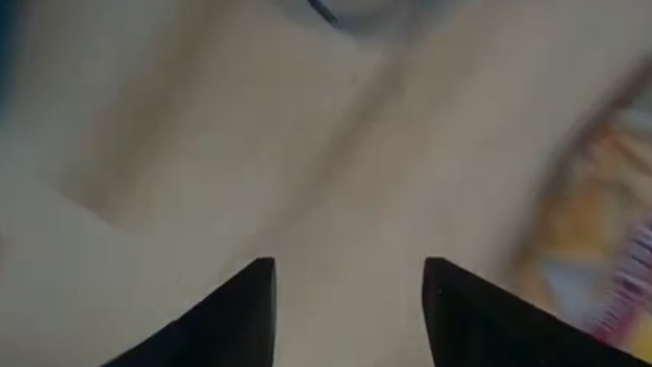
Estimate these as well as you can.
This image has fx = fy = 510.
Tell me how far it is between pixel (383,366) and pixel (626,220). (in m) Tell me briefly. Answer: The estimated distance from pixel (626,220) to pixel (383,366) is 0.137 m.
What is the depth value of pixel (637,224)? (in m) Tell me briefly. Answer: Relative to the camera, pixel (637,224) sits at a depth of 0.237 m.
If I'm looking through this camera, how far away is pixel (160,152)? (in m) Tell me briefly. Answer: From the lens, pixel (160,152) is about 0.219 m away.
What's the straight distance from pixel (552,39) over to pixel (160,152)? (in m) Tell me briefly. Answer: The 3D distance between pixel (552,39) and pixel (160,152) comes to 0.189 m.
